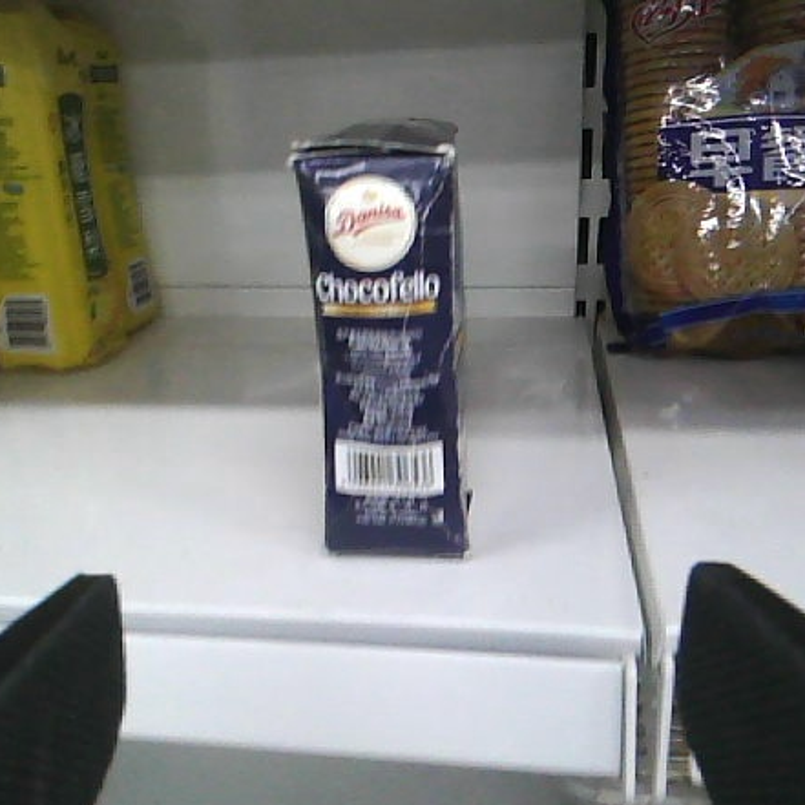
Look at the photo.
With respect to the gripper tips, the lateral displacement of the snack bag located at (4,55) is 7.0 inches left.
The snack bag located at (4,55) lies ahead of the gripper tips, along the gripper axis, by 13.6 inches.
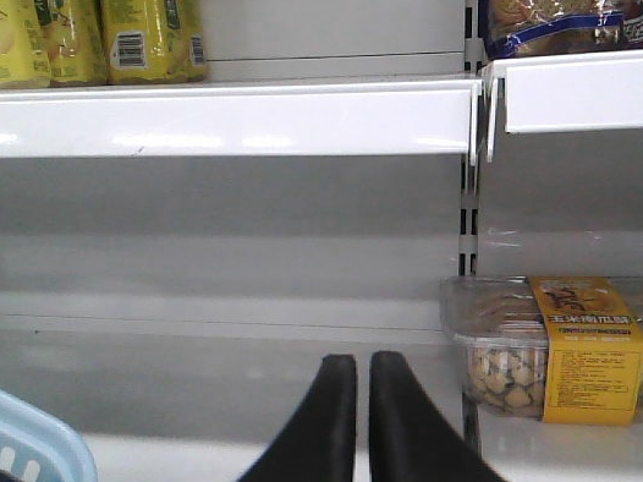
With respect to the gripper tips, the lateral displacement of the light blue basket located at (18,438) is 7.7 inches left.
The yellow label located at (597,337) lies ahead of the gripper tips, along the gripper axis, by 12.8 inches.
